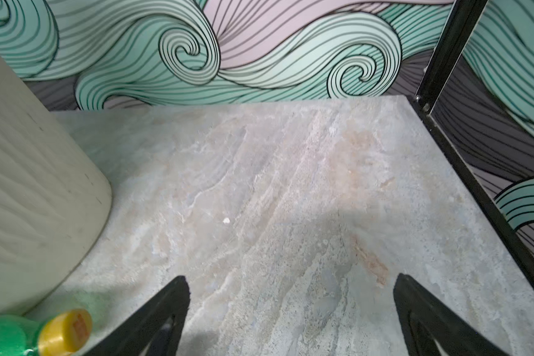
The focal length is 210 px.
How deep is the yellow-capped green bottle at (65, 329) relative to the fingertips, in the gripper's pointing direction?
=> ~0.030 m
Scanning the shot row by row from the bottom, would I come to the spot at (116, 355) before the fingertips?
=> yes
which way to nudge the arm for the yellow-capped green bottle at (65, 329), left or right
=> left
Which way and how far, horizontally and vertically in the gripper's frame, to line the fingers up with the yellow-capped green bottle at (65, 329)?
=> left by 0.170 m / down by 0.086 m
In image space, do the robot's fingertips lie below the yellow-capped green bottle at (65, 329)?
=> no
